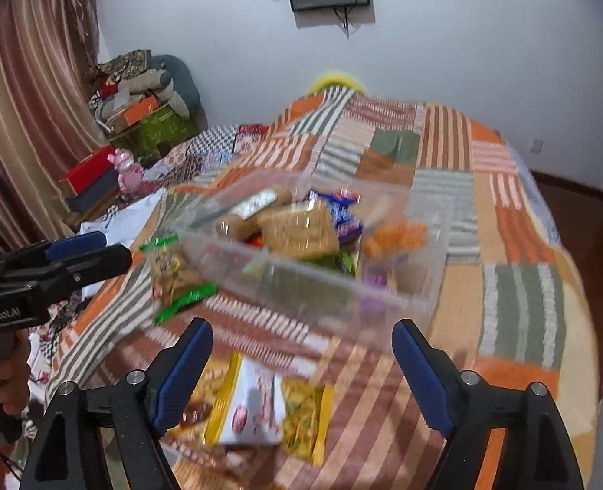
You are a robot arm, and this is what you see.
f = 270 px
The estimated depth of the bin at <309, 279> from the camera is 18.2 cm.
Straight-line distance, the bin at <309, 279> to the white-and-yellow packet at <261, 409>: 9.3 cm.
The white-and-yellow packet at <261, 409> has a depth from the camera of 14.4 cm.
